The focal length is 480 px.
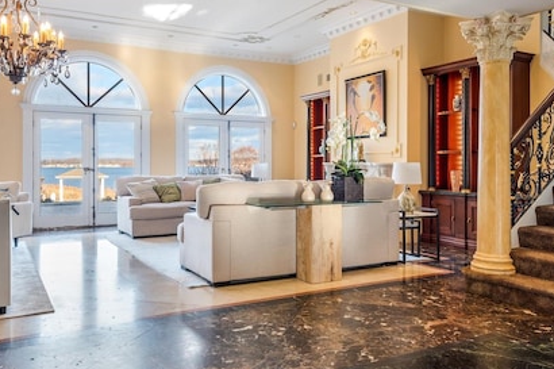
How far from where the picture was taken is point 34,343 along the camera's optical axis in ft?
11.1

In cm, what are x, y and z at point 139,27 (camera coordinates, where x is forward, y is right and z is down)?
(870, -252, -289)

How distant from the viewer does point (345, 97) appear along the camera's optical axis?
8.53m

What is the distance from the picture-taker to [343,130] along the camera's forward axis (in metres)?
5.41

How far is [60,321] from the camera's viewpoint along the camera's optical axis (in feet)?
12.7

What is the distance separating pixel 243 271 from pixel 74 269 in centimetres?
213

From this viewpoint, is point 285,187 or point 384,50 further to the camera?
point 384,50

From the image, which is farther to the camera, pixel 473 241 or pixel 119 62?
pixel 119 62

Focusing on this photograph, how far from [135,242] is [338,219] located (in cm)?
368

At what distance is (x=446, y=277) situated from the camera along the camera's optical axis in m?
5.32

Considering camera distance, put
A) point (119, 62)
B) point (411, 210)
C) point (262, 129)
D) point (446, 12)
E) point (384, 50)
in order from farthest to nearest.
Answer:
point (262, 129) > point (119, 62) > point (384, 50) > point (411, 210) > point (446, 12)

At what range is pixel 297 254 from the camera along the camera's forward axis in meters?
5.25

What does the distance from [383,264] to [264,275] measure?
166 centimetres

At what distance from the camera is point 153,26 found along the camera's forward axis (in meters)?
8.64

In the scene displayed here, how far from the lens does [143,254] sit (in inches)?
255

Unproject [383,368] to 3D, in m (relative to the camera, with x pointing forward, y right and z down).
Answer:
(3.01, 0.64, 1.11)

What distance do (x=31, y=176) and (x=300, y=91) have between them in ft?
19.6

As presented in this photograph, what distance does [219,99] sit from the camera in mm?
10734

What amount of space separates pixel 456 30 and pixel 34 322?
690 centimetres

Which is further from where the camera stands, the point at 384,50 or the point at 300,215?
the point at 384,50

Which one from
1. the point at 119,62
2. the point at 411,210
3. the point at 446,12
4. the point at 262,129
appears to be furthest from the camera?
the point at 262,129

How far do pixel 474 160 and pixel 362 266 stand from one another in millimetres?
2394

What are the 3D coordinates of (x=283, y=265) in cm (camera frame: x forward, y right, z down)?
(521, 6, 86)
